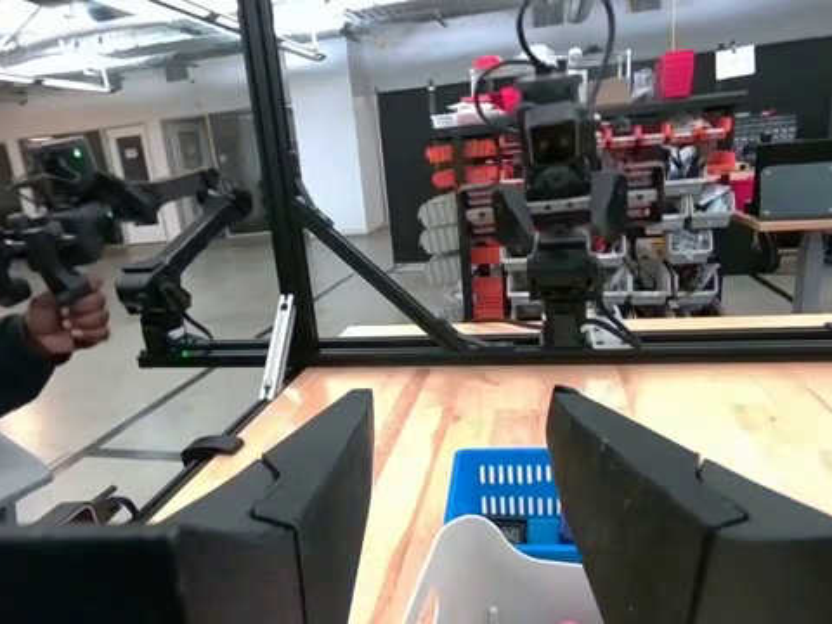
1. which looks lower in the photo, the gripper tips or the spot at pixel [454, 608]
the spot at pixel [454, 608]
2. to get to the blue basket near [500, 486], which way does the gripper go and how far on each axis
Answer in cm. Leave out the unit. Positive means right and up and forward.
(6.0, -20.9, 24.8)
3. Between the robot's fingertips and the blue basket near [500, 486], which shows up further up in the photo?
the robot's fingertips
